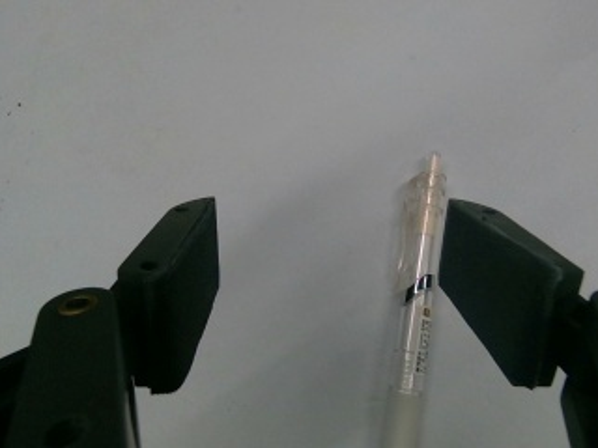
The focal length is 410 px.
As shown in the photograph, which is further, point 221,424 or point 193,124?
point 193,124

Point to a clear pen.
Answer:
(419, 288)

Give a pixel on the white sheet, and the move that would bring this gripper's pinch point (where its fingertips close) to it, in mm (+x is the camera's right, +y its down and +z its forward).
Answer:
(299,84), offset (-11, -77, 93)

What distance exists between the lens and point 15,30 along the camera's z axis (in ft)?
0.856

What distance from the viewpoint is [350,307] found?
0.531ft

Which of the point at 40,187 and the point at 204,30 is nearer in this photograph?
the point at 40,187

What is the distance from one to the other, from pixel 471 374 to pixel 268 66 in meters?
0.173

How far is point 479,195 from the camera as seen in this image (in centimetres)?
16.8

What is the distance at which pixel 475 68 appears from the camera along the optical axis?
0.190 metres

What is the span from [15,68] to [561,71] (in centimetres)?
30.2

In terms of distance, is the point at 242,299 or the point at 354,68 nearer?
the point at 242,299

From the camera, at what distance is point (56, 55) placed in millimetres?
246

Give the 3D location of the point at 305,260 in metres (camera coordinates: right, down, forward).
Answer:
(0.003, 0.015, 0.172)

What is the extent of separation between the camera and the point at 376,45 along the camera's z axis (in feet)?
0.675

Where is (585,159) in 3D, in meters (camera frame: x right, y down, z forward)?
(0.119, -0.027, 0.166)

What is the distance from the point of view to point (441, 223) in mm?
166

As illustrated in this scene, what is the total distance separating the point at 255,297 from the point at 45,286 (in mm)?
101

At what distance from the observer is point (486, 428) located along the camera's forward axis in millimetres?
139

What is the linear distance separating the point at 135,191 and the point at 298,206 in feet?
0.271
